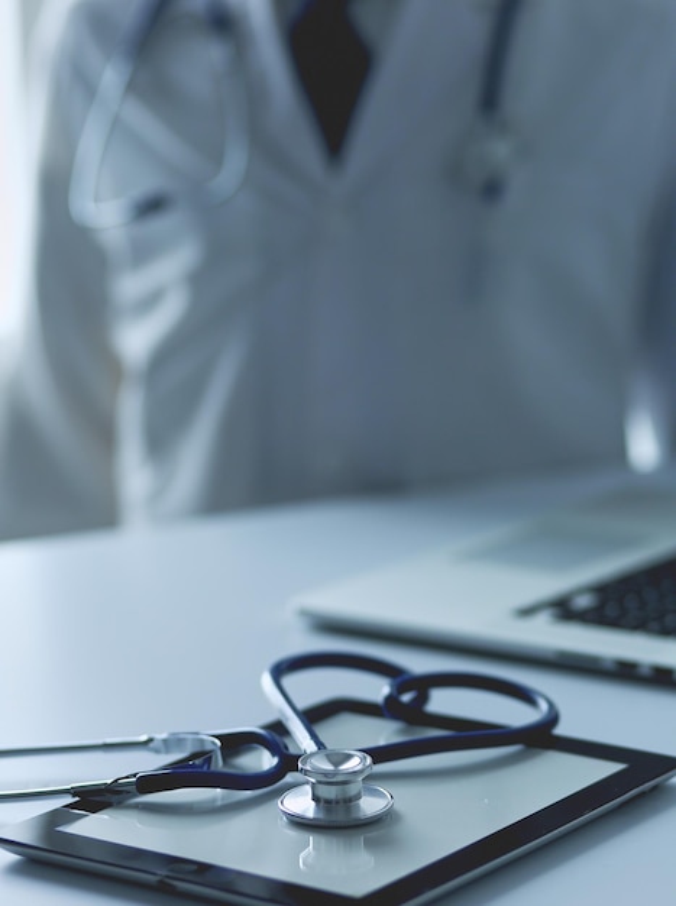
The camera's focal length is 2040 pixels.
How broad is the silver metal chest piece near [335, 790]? Around 4.2 cm
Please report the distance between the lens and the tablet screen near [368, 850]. Around 77.6 cm
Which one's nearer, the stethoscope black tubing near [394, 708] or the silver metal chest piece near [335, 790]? The silver metal chest piece
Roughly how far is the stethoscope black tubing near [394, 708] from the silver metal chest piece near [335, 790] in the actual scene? Around 12.5 cm
